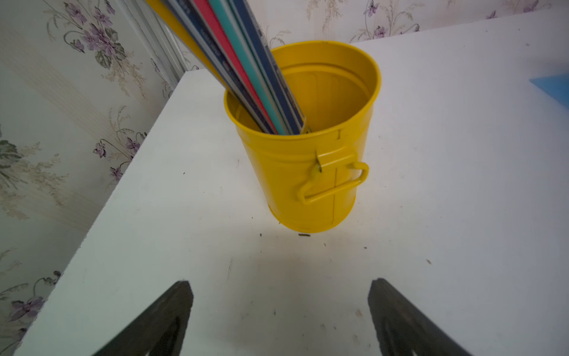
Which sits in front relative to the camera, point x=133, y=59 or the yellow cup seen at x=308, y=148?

the yellow cup seen at x=308, y=148

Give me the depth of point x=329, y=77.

14.8 centimeters

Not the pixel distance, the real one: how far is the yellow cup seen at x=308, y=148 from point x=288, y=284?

11.3 centimeters

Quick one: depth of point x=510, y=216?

15.7 centimeters

